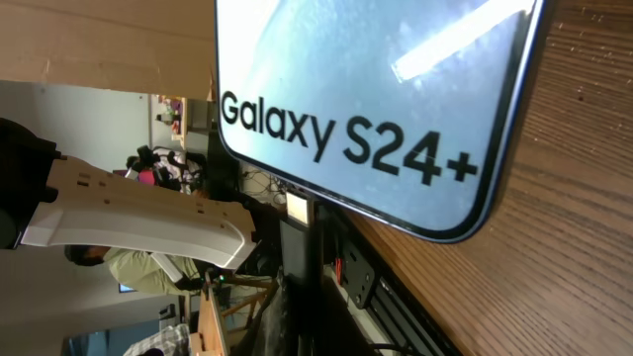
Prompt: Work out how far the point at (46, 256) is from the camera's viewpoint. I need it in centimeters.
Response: 350.1

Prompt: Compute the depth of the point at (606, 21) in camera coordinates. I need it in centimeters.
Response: 20.4

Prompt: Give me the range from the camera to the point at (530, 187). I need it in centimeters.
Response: 24.6

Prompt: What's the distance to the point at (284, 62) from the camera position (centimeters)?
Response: 6.9

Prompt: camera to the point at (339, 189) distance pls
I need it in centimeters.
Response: 6.4

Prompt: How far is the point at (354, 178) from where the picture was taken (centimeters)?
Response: 6.1

